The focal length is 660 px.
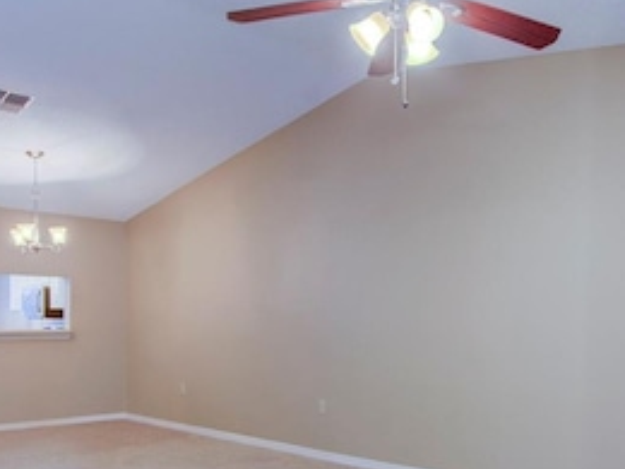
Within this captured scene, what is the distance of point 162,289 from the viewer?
25.1 ft

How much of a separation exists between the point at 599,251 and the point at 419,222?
4.77 ft

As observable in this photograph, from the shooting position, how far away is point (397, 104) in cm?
539

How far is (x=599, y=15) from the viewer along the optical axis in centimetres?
372

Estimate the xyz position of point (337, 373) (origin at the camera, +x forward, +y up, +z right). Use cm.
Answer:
(560, -121, 24)

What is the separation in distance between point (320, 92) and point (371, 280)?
1.68 metres

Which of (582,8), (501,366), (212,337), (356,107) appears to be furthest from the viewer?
(212,337)

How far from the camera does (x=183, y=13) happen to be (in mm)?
4413

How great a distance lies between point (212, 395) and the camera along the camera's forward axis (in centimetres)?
682

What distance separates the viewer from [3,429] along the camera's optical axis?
724 centimetres

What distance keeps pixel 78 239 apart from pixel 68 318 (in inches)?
35.7

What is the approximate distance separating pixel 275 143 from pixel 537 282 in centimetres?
299

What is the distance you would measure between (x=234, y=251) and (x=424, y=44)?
178 inches

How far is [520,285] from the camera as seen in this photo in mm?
4470

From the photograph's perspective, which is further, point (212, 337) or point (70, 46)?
point (212, 337)

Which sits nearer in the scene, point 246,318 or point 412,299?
point 412,299

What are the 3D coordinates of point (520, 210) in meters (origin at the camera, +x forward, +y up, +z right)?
(4.53, 0.16, 1.48)

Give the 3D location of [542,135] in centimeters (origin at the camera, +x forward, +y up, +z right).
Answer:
(447, 67, 160)

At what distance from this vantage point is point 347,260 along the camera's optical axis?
5.63 m

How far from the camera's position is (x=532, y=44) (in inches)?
102

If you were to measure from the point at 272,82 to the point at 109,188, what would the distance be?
255cm

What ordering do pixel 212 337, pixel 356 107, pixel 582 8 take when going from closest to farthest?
pixel 582 8 < pixel 356 107 < pixel 212 337

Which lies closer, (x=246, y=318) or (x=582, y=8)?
(x=582, y=8)
